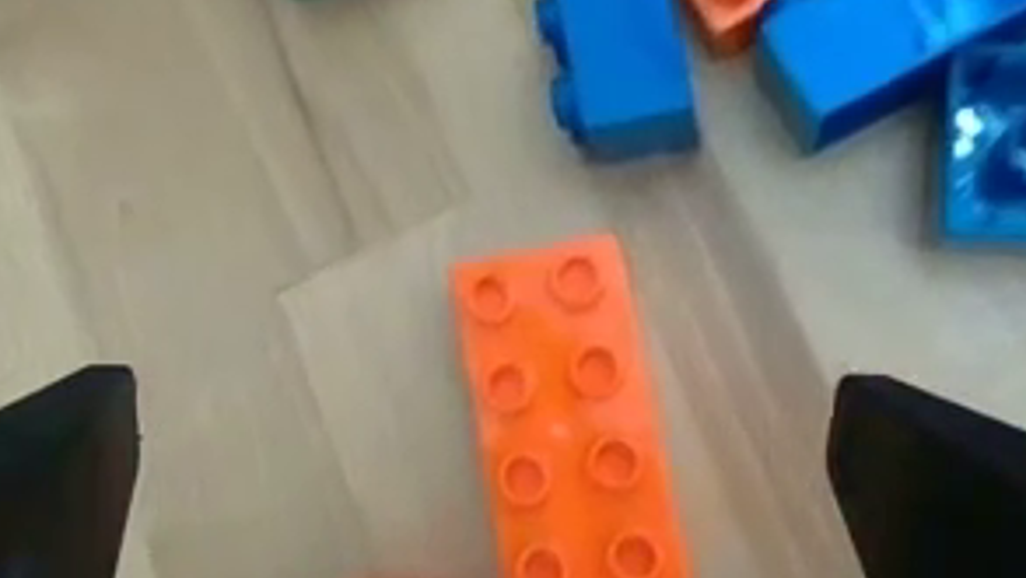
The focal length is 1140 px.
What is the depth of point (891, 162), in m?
0.208
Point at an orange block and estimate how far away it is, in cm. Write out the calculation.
Pixel: (569, 418)
Edges: (480, 447), (655, 414)
Span in pixels = √((655 - 480)² + (447 - 414)²) = 178 px
Real span ≈ 3.1 cm
Distance from the camera = focal length × real span / span in pixels = 1140 × 3.1 / 178 = 19.9 cm
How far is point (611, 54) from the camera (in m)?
0.195
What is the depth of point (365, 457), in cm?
22.9
